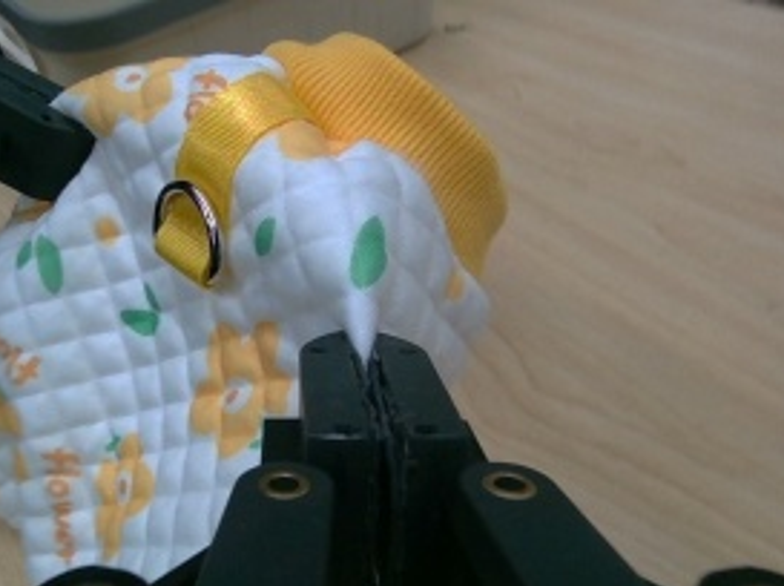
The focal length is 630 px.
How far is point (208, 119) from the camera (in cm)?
13.6
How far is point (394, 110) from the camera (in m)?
0.151
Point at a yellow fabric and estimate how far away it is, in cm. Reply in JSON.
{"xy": [369, 99], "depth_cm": 15.0}
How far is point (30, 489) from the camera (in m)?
0.186
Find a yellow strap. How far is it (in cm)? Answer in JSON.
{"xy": [257, 107], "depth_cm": 13.5}
